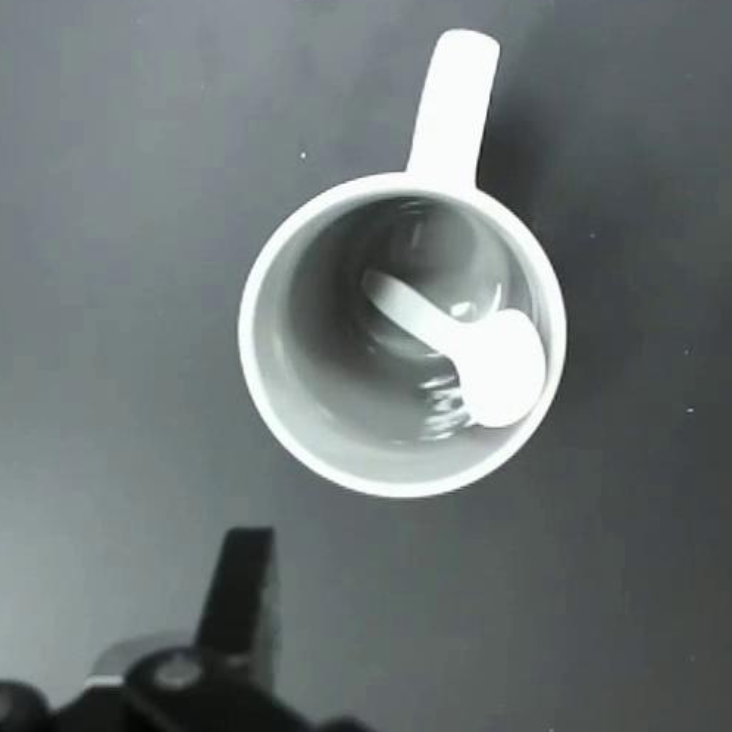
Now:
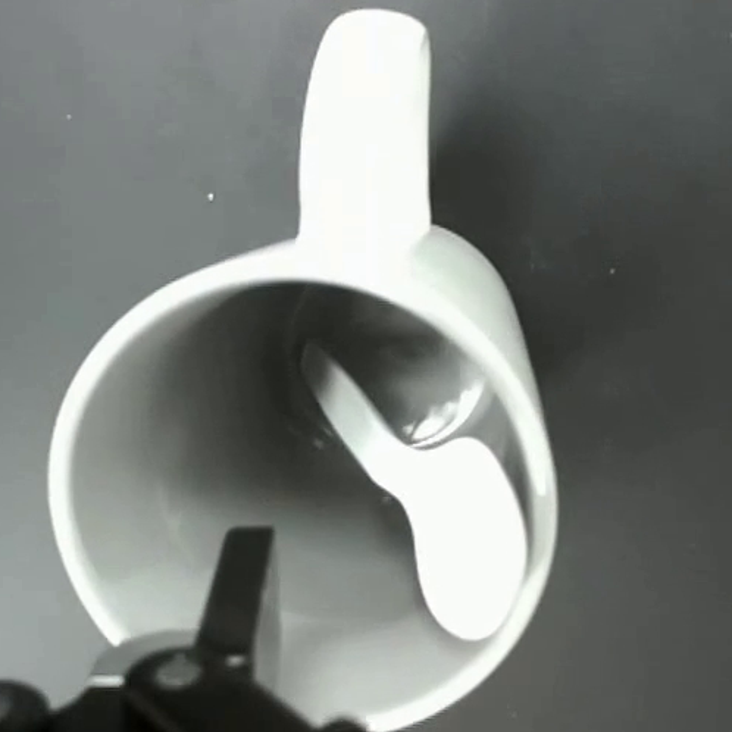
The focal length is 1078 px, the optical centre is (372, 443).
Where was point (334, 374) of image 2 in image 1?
[392, 284]
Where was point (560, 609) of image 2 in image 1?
[533, 491]
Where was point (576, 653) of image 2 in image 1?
[542, 526]
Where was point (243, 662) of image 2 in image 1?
on the gripper
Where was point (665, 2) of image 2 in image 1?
[647, 48]
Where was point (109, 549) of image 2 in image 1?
[270, 364]
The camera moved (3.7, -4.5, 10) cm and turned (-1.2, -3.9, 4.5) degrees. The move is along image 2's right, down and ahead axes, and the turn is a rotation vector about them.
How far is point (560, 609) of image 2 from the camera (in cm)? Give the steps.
Match in image 1: (533, 491)
Lens distortion: small
Corrected for the turn = (533, 491) rotated by (1.2, 3.9, -4.5) degrees = (611, 453)
Disparity in y = 453 − 609 = -156 px
Pixels from centre = 453 − 443 = 10 px
Depth = (focal length × move down − pixels from centre × move ahead) / disparity = (1078 × (-4.5) − 10 × 10) / (-156) = (-4851 − 100) / (-156) = -4951 / (-156) = 31.7 cm
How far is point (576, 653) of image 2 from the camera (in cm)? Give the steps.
Match in image 1: (542, 526)
Lens distortion: small
Corrected for the turn = (542, 526) rotated by (1.2, 3.9, -4.5) degrees = (623, 488)
Disparity in y = 488 − 653 = -165 px
Pixels from centre = 488 − 443 = 45 px
Depth = (focal length × move down − pixels from centre × move ahead) / disparity = (1078 × (-4.5) − 45 × 10) / (-165) = (-4851 − 450) / (-165) = -5301 / (-165) = 32.1 cm
